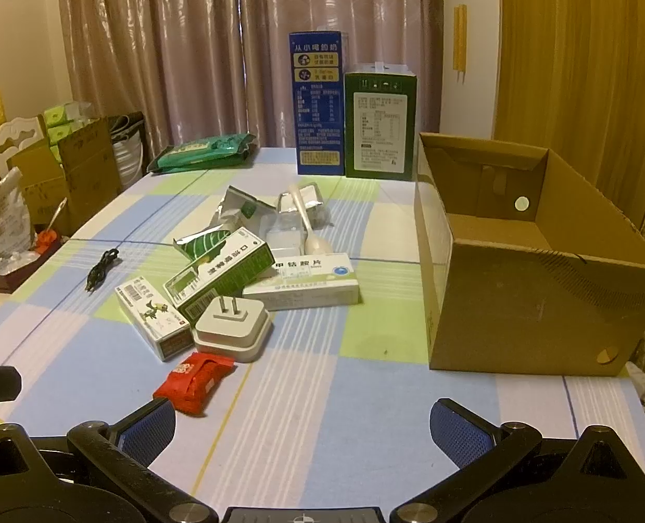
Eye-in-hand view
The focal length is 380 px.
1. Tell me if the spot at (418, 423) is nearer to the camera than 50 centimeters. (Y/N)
Y
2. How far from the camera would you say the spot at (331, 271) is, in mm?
Somewhere near 425 millimeters.
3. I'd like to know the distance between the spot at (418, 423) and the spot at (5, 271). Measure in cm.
Best guess: 122 centimeters.
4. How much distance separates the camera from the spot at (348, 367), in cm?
Depth: 34 centimeters.
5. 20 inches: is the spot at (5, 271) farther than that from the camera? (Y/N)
Y
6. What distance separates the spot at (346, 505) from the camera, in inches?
I'd say 9 inches.
